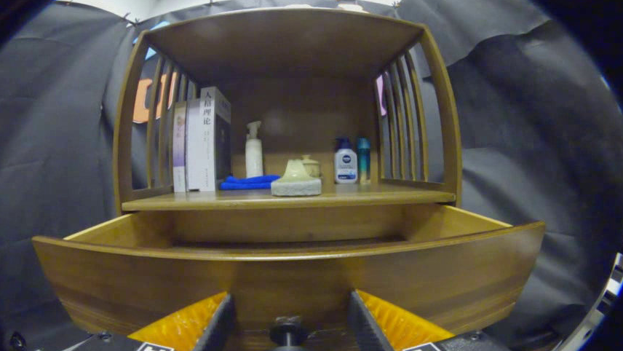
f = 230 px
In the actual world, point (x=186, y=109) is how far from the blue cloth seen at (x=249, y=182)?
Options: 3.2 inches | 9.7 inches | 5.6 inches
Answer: 9.7 inches
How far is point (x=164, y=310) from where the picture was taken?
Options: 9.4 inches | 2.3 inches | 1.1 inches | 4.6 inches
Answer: 4.6 inches
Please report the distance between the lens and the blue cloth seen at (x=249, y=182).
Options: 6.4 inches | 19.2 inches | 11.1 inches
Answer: 19.2 inches
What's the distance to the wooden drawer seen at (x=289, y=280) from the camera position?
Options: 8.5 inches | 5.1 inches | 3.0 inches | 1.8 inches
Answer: 5.1 inches
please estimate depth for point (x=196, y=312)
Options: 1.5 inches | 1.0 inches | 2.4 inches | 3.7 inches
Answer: 3.7 inches
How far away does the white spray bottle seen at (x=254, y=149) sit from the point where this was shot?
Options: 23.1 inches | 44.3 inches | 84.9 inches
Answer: 23.1 inches
